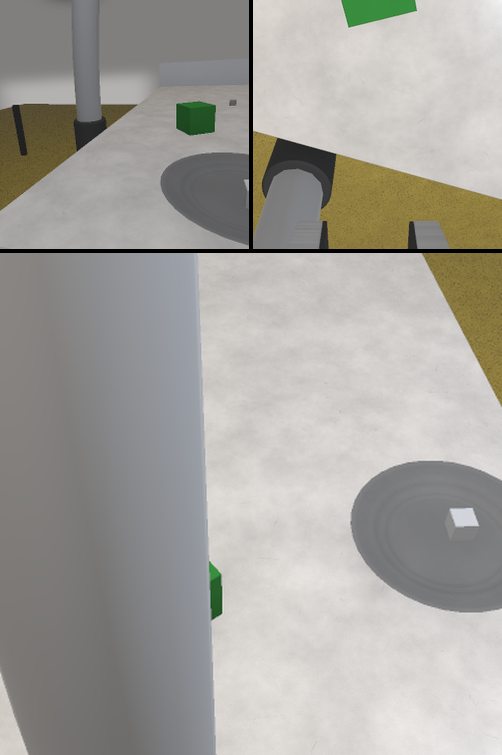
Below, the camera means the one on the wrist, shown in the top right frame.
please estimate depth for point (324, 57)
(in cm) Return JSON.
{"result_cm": 47.6}
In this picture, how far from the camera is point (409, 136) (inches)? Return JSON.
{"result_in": 20.8}
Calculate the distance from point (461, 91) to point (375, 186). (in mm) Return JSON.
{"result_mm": 1042}
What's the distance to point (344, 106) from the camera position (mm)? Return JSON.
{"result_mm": 506}
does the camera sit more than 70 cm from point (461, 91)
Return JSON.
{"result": false}
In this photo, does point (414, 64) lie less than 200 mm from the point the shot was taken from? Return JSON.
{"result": false}
